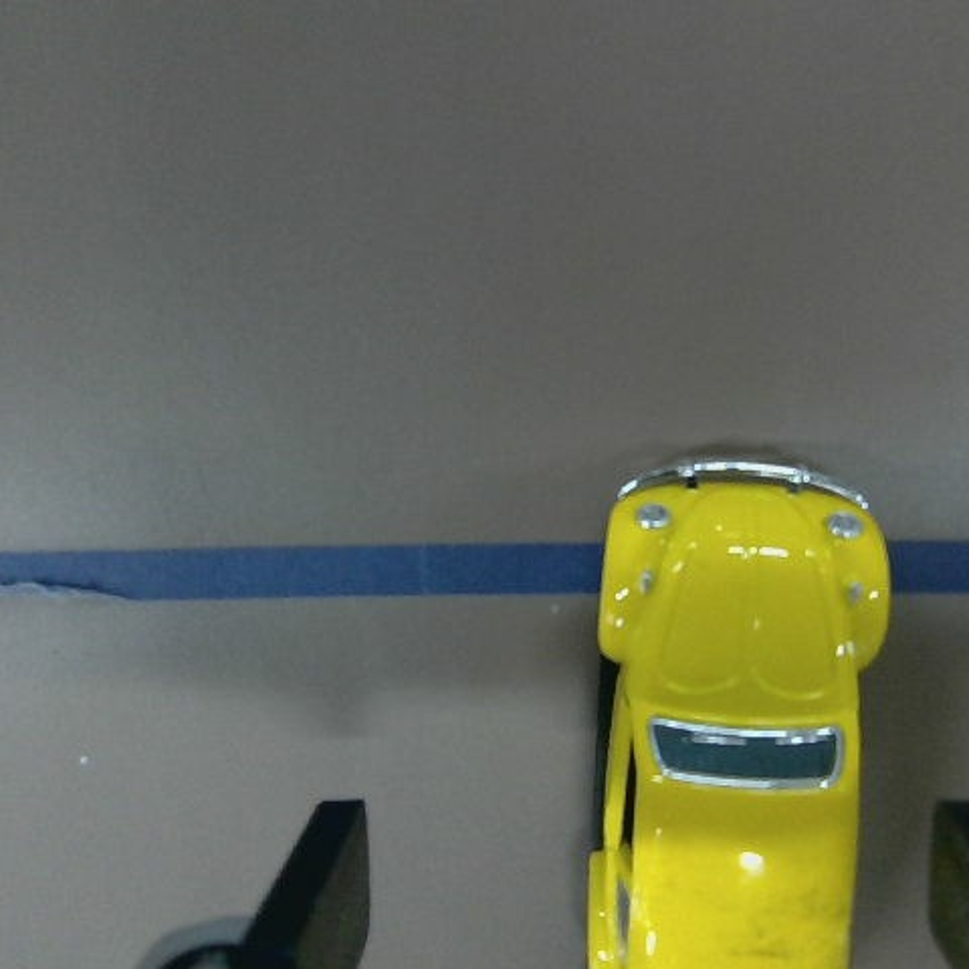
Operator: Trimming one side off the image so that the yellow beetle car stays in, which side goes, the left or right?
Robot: left
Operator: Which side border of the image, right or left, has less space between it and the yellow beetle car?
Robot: right
